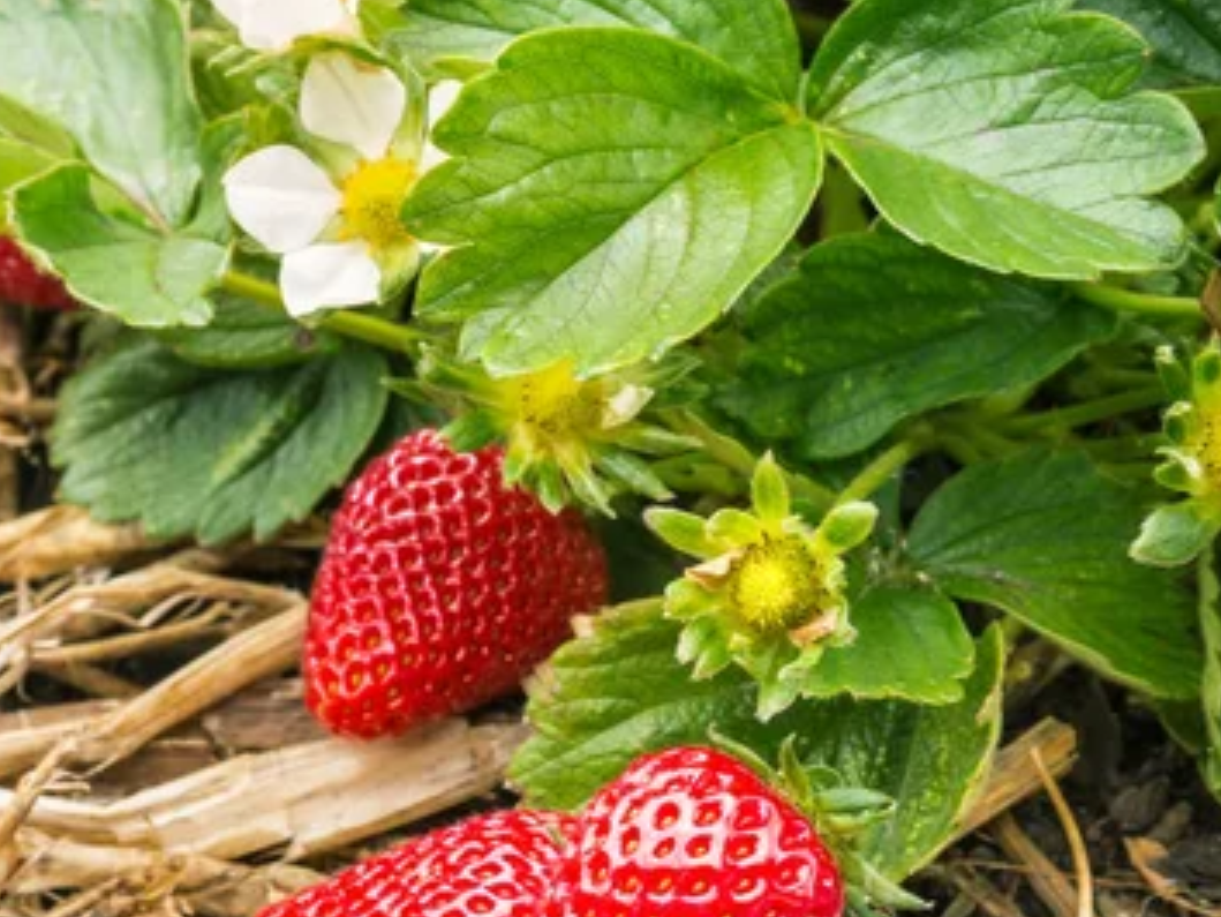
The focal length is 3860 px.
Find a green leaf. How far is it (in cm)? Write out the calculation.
Pixel: (679, 711)
Edges: (530, 697), (984, 766)
Size in pixels = sqrt((984 - 530)^2 + (766 - 697)^2) = 459 px
Actual size: about 4.9 cm
Depth = focal length * actual size / size in pixels = 3860 * 4.9 / 459 = 41.2 cm
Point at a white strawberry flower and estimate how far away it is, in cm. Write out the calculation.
Pixel: (340, 188)
Edges: (299, 313), (378, 70)
Size in pixels = sqrt((378 - 299)^2 + (313 - 70)^2) = 256 px
Actual size: about 2.6 cm
Depth = focal length * actual size / size in pixels = 3860 * 2.6 / 256 = 39.2 cm
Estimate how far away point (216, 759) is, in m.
0.454
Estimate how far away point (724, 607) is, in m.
0.391
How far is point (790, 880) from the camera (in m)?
0.371
